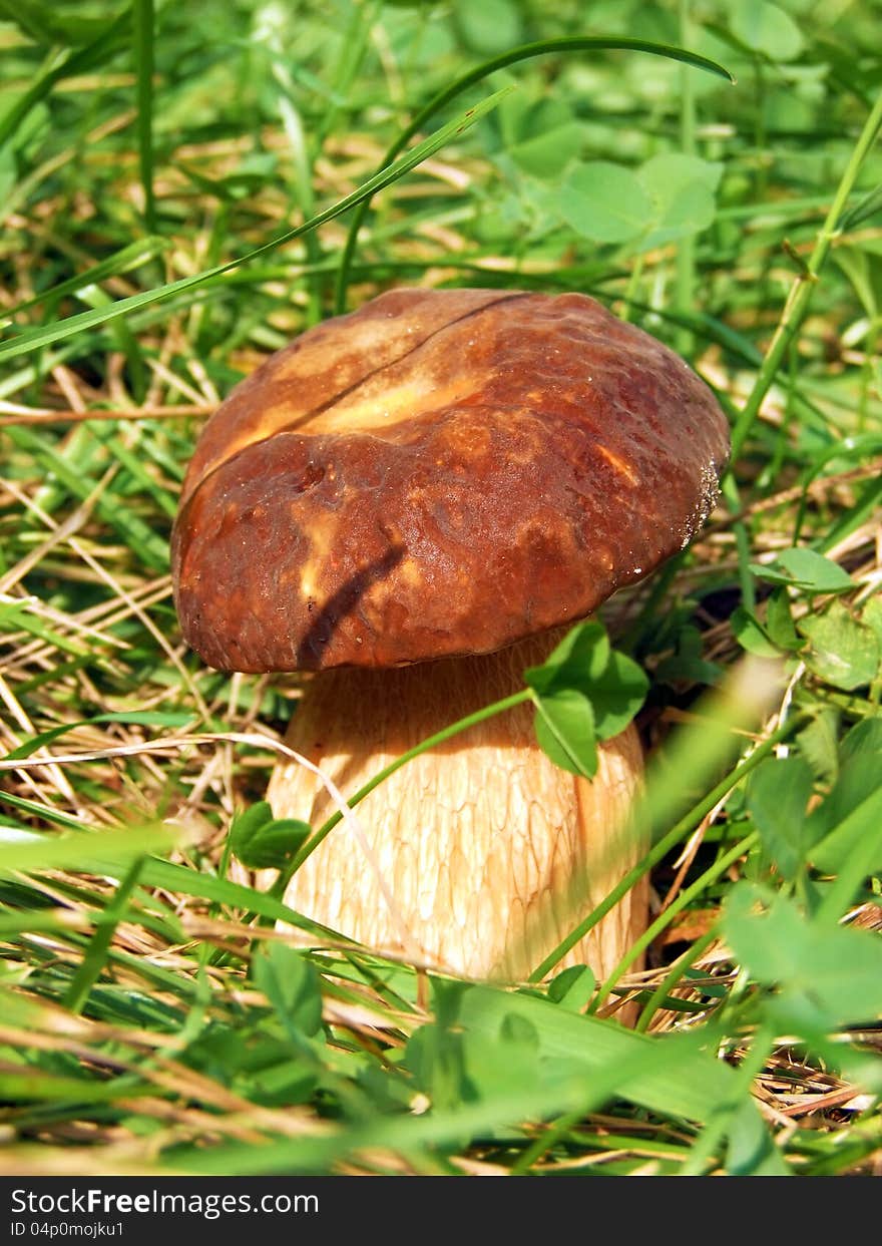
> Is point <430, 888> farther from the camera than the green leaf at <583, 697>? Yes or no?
Yes.
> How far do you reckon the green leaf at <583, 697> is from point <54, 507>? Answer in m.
0.168 metres.
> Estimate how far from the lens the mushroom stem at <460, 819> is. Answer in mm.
266 millimetres.
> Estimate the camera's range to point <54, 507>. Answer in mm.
353 millimetres.
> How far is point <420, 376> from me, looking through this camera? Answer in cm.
26.7 centimetres.
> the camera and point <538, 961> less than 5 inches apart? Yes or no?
No.
